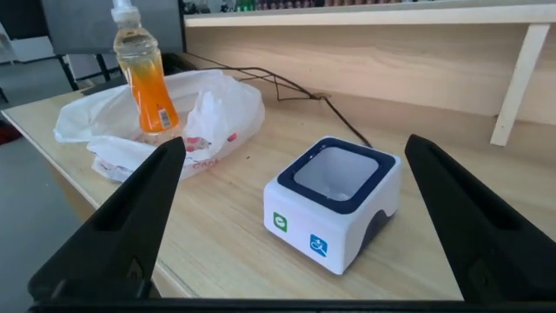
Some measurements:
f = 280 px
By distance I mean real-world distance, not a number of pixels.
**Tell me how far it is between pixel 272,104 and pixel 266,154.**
I get 205 millimeters.

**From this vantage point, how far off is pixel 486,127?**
Estimated at 452 millimeters.

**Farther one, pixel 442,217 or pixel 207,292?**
It's pixel 207,292.

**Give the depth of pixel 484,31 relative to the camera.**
Close to 428 millimeters.

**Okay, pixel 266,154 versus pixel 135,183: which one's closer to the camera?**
Pixel 135,183 is closer.

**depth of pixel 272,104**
Its depth is about 614 millimeters.

